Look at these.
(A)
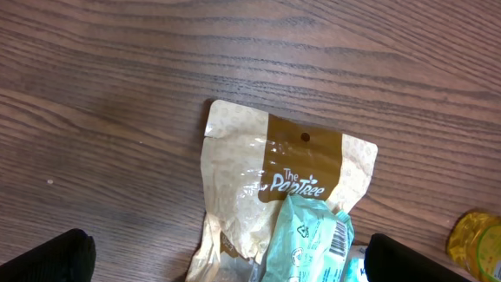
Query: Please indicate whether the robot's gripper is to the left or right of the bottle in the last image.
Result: Left.
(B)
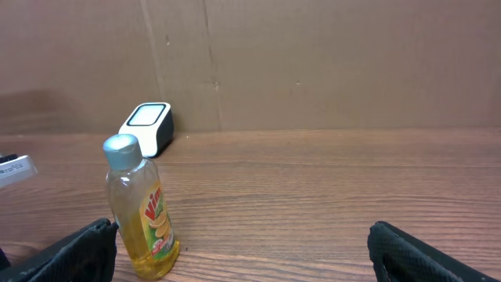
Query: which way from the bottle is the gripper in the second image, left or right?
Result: Right.
